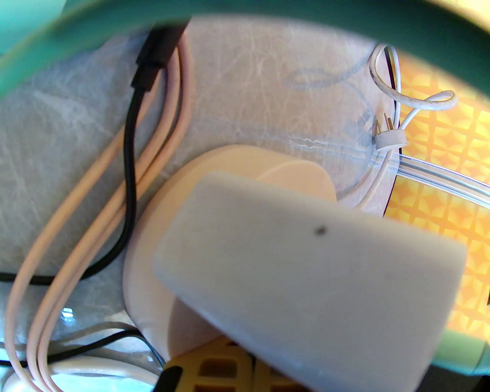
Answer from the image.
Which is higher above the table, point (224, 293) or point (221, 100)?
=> Point (224, 293) is higher.
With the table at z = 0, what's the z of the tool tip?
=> I'd estimate 2.5 centimetres.
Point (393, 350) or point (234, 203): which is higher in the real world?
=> It's point (393, 350).
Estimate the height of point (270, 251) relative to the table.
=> Its height is 4.6 centimetres.
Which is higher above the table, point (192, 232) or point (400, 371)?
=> It's point (400, 371).
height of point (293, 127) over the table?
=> It's 0.0 centimetres up.
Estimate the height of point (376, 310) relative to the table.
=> It's 7.0 centimetres up.
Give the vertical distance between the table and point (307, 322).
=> Its height is 6.0 centimetres.
